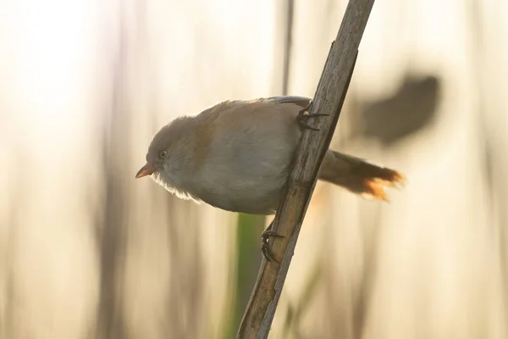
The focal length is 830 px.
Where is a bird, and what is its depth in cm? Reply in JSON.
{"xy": [250, 157], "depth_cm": 38.0}
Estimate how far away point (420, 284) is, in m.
0.472
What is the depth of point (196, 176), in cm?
39.2
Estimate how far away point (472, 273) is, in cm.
47.1
